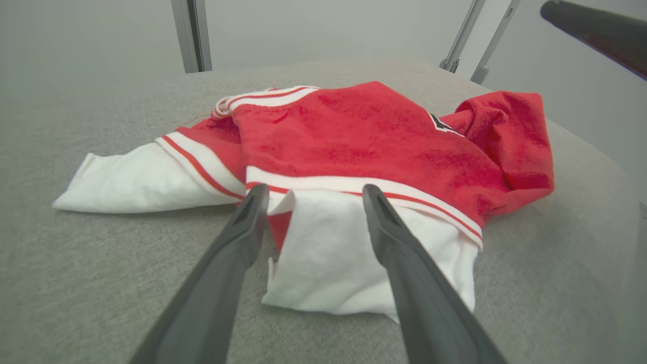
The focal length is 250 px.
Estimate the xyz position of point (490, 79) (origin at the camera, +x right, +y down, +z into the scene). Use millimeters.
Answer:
(630, -370, 913)

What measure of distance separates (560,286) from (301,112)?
217mm

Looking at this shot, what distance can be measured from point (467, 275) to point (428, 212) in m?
0.046

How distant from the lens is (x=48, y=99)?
211mm

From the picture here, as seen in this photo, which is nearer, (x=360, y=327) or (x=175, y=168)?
(x=360, y=327)

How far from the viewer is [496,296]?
0.503ft

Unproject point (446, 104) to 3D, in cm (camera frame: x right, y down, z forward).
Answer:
(17.4, -10.3, 34.5)

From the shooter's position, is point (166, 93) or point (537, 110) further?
point (166, 93)

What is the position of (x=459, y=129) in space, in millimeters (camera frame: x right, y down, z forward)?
(119, -42, 214)

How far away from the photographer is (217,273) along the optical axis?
6.5cm

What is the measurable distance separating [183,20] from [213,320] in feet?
2.089

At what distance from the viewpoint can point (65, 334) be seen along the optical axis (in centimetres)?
10.0

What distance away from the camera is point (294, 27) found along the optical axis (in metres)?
0.638

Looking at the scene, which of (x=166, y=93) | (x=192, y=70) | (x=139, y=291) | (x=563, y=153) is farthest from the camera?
(x=192, y=70)

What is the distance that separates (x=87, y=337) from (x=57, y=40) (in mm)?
585

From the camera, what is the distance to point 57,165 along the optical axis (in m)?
0.157

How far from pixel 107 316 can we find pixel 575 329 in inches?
10.37

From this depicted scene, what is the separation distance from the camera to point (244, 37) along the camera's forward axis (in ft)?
1.944

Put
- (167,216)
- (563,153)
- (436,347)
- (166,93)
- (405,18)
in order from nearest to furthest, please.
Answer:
(436,347)
(167,216)
(166,93)
(563,153)
(405,18)

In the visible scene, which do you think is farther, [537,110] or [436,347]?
[537,110]

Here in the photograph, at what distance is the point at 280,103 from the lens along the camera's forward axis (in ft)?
0.549

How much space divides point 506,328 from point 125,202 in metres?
0.233

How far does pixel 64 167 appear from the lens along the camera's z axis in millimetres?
157
